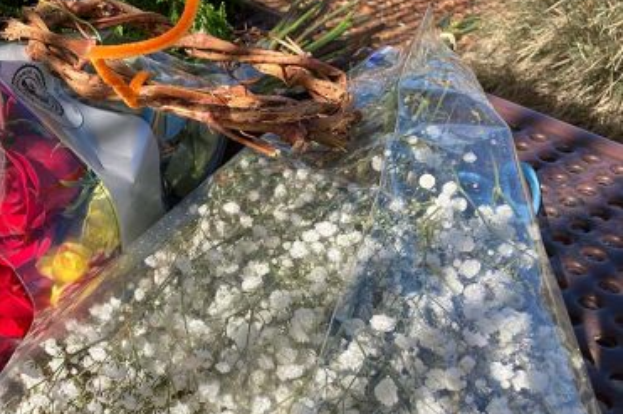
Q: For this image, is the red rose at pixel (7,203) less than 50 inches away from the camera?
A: Yes
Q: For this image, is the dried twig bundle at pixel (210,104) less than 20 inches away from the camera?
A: No
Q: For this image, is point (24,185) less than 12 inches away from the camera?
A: No
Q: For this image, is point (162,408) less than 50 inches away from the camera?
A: Yes
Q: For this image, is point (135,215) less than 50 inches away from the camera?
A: Yes
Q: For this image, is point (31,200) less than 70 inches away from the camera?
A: Yes
